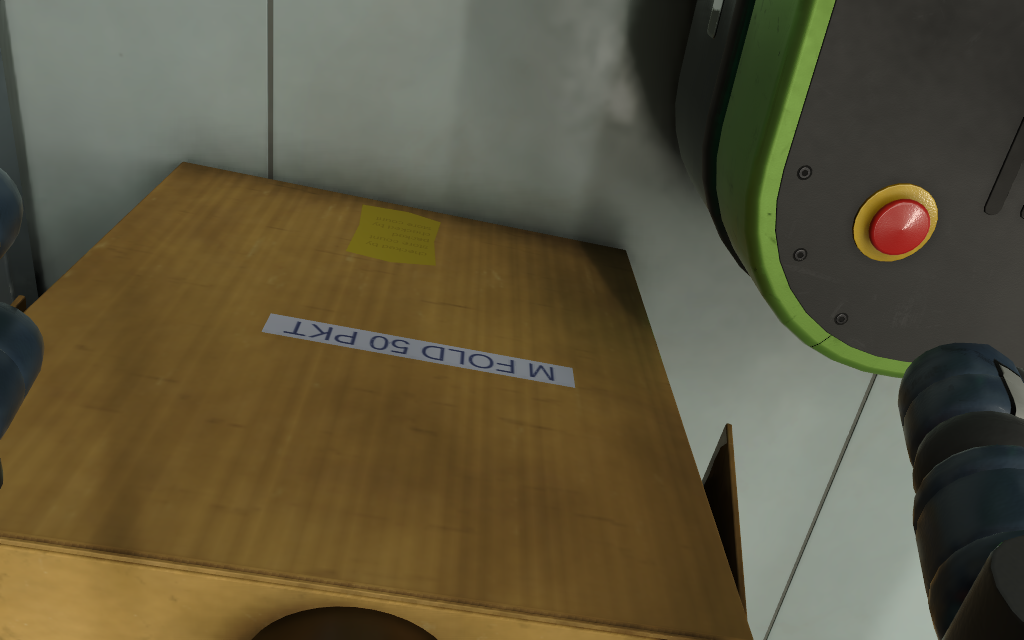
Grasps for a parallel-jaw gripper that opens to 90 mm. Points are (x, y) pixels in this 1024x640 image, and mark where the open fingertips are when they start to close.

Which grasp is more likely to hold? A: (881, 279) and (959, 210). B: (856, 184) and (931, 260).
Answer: B

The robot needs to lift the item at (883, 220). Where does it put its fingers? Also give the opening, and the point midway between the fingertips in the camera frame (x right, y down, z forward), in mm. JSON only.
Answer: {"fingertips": [[856, 257], [934, 186]], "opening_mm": 56, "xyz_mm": [219, -56, 475]}

